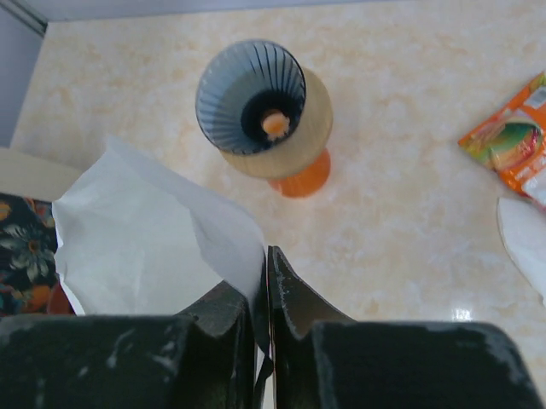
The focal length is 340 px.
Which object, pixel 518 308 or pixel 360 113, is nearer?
pixel 518 308

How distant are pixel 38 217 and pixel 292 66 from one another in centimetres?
40.4

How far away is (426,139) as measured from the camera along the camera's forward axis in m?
0.419

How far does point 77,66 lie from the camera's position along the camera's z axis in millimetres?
616

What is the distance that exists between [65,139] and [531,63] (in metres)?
0.709

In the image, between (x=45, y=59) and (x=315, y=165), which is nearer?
(x=315, y=165)

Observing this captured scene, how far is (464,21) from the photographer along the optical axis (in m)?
0.437

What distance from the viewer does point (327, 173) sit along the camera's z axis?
43.3 centimetres

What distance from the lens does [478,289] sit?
370 mm

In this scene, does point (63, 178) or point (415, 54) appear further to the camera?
point (63, 178)

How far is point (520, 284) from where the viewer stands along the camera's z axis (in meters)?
0.361

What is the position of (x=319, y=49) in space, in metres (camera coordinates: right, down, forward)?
(0.068, -0.230, 0.486)

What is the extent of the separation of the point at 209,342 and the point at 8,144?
0.805m

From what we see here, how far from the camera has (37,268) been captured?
44.9 centimetres

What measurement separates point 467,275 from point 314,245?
0.178 metres

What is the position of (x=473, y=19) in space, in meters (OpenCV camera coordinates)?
(0.263, -0.248, 0.435)

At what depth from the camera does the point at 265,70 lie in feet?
0.966

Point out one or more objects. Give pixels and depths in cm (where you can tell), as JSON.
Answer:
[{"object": "filter", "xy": [145, 239]}, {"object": "orange snack packet", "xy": [511, 141], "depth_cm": 36.3}]
